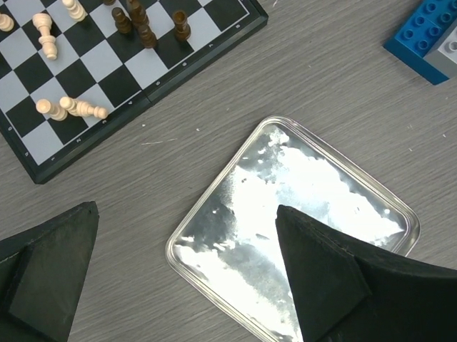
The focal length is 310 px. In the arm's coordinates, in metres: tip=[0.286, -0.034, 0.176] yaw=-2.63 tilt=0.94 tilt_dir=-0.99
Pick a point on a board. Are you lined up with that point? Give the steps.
Board: pixel (110, 73)
Where the gripper would land if lowered vertically: (201, 200)
Gap right in the image ≈ -0.089 m
Gap up in the image ≈ 0.126 m
Image right, in the arm's axes = (cos(yaw), sin(yaw)) = (cos(-2.63), sin(-2.63)) = (-0.872, -0.490)
Image up, in the arm's axes = (-sin(yaw), cos(yaw)) = (0.490, -0.872)
Move = gap right × image right + gap up × image up = -0.089 × (-0.872, -0.490) + 0.126 × (0.490, -0.872) = (0.139, -0.066) m
New position = tip + move = (0.286, -0.034) + (0.139, -0.066) = (0.425, -0.100) m
Length of the move = √(0.139² + (-0.066)²) = 0.154 m
Lined up (within 0.02 m)? 0.154 ≥ 0.02, so no
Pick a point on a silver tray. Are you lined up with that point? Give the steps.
Silver tray: pixel (286, 170)
Where the gripper would land if lowered vertically: (201, 200)
Gap right in the image ≈ 0.085 m
Gap up in the image ≈ 0.029 m
Image right, in the arm's axes = (cos(yaw), sin(yaw)) = (cos(-2.63), sin(-2.63)) = (-0.872, -0.490)
Image up, in the arm's axes = (-sin(yaw), cos(yaw)) = (0.490, -0.872)
Move = gap right × image right + gap up × image up = 0.085 × (-0.872, -0.490) + 0.029 × (0.490, -0.872) = (-0.060, -0.067) m
New position = tip + move = (0.286, -0.034) + (-0.060, -0.067) = (0.226, -0.101) m
Length of the move = √((-0.060)² + (-0.067)²) = 0.090 m
Lined up (within 0.02 m)? 0.090 ≥ 0.02, so no
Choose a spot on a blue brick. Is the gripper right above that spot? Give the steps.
Blue brick: pixel (423, 28)
Where the gripper would land if lowered vertically: (201, 200)
Gap right in the image ≈ 0.209 m
Gap up in the image ≈ 0.161 m
Image right, in the arm's axes = (cos(yaw), sin(yaw)) = (cos(-2.63), sin(-2.63)) = (-0.872, -0.490)
Image up, in the arm's axes = (-sin(yaw), cos(yaw)) = (0.490, -0.872)
Move = gap right × image right + gap up × image up = 0.209 × (-0.872, -0.490) + 0.161 × (0.490, -0.872) = (-0.103, -0.243) m
New position = tip + move = (0.286, -0.034) + (-0.103, -0.243) = (0.183, -0.277) m
Length of the move = √((-0.103)² + (-0.243)²) = 0.264 m
Lined up (within 0.02 m)? 0.264 ≥ 0.02, so no
